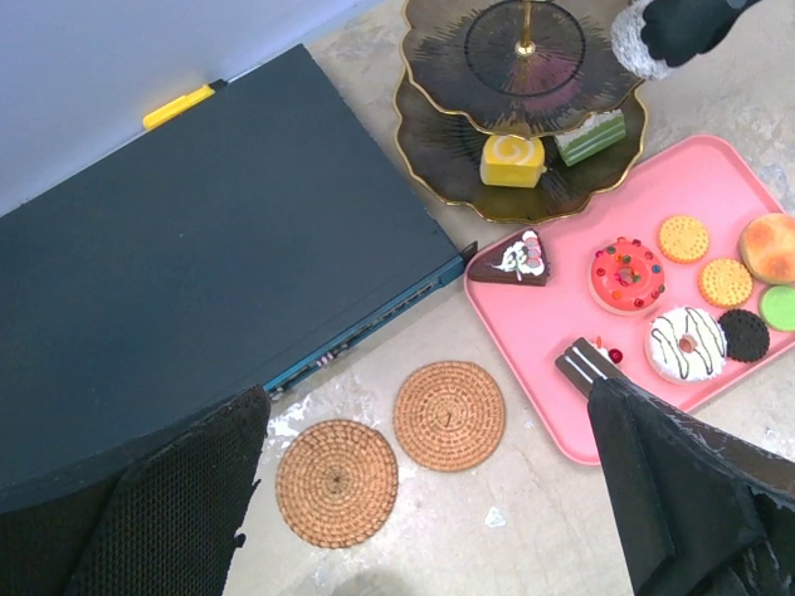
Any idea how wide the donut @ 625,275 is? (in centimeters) 6.5cm.
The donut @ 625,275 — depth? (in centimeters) 48.5cm.
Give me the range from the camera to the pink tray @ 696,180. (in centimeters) 53.5cm.
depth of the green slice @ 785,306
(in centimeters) 49.3cm.
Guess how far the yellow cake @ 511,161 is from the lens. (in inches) 19.7in.
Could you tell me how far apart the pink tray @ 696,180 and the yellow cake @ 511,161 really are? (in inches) 7.5in.
